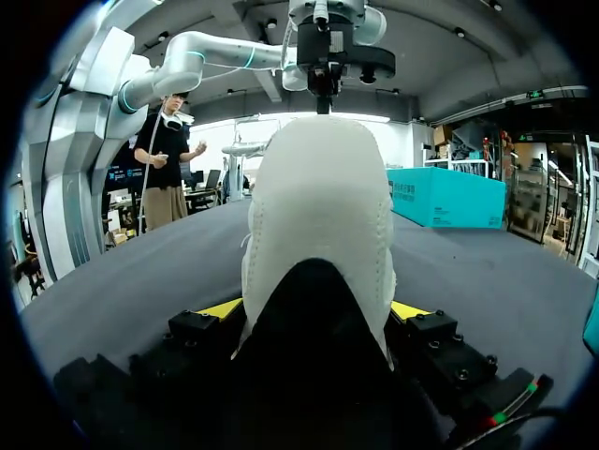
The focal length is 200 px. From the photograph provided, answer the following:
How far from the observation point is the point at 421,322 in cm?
6.9

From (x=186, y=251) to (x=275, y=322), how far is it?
0.841 ft

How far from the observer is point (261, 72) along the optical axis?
2720mm

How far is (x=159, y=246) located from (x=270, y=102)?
5.344m

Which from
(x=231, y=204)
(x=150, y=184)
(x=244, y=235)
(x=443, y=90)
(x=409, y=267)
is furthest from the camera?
(x=443, y=90)

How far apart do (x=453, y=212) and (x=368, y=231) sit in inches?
16.85

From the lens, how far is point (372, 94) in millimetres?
4144

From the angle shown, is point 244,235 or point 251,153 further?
point 251,153

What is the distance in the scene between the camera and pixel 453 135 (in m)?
2.796

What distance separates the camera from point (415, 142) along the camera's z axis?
14.357ft

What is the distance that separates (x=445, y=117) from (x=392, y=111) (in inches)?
57.95

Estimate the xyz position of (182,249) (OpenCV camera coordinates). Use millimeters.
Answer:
(-206, 30, 257)

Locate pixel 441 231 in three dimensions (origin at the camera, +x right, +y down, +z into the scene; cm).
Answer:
(27.5, 0.1, 36.3)

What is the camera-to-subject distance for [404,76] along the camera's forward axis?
9.954 feet

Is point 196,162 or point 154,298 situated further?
point 196,162

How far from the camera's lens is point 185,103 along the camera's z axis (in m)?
3.714

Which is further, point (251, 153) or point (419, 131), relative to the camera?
point (419, 131)

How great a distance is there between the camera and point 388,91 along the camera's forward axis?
401.2 centimetres

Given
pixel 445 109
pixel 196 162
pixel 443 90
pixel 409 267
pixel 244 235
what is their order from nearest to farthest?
pixel 409 267
pixel 244 235
pixel 443 90
pixel 445 109
pixel 196 162

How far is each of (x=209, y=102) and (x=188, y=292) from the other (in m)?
6.191

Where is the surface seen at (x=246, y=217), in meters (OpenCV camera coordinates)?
(-0.180, -0.037, 0.504)

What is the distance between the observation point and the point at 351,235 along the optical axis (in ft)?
0.258

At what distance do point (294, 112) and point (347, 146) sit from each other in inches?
207.43
